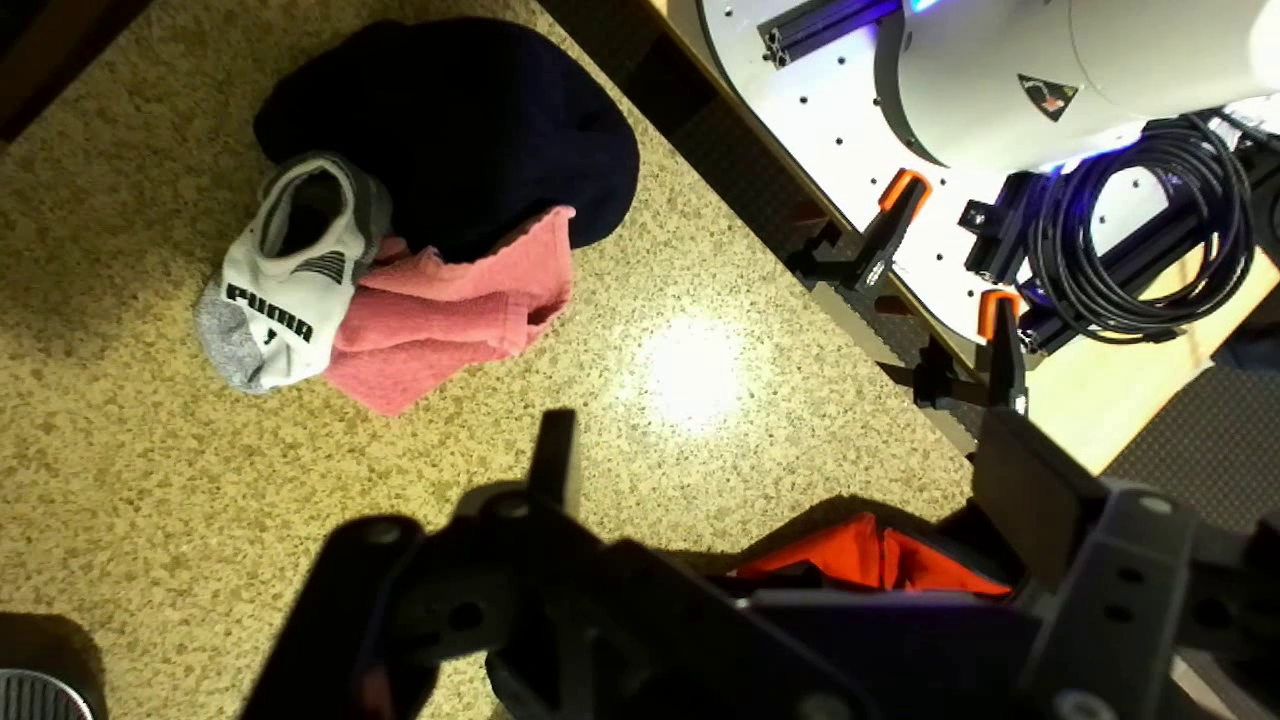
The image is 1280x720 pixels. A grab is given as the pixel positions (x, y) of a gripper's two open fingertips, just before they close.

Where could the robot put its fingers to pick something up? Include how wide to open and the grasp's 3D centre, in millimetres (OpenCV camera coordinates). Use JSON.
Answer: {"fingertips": [[857, 214], [904, 250]], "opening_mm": 46, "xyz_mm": [174, -95, 539]}

